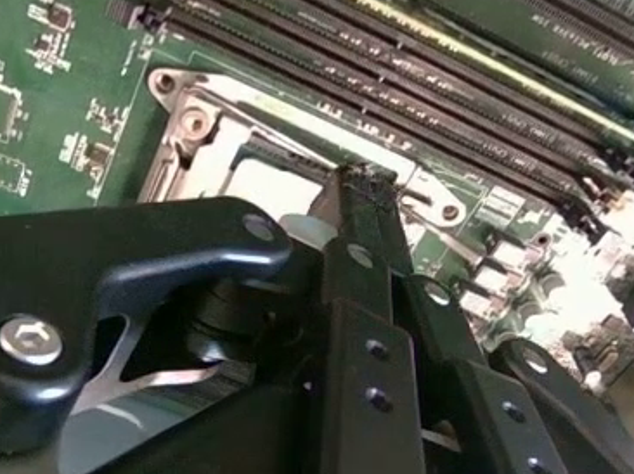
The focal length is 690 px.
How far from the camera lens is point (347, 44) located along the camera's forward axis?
18.7 cm

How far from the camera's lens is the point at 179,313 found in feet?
0.355

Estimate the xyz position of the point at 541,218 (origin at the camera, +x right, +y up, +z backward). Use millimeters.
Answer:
(70, 6, -216)

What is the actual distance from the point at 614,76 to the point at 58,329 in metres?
0.173

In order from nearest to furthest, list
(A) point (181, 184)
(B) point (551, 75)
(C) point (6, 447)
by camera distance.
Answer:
(C) point (6, 447) < (B) point (551, 75) < (A) point (181, 184)

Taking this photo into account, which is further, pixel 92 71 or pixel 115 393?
pixel 92 71

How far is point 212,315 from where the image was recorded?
0.355 feet

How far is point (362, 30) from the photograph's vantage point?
7.20 inches

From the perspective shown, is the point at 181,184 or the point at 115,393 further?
the point at 181,184

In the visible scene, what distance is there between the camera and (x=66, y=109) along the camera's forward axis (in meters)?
0.199

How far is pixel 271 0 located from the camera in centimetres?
18.3

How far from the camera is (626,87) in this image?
19.5 centimetres

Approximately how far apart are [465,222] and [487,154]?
24 mm

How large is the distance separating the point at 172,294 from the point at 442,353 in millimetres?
43

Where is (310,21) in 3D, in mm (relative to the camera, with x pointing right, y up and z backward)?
(-2, 58, -186)

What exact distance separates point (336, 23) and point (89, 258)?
0.118m

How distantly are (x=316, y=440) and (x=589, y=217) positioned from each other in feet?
0.495

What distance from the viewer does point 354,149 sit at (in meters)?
0.203

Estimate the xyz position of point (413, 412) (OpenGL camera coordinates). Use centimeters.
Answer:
(1.2, -2.1, -8.3)

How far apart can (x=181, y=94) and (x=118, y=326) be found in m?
0.109

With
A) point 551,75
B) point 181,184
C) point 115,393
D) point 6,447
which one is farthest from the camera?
point 181,184

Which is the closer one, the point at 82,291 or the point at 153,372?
the point at 82,291

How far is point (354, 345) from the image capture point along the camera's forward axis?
91 mm
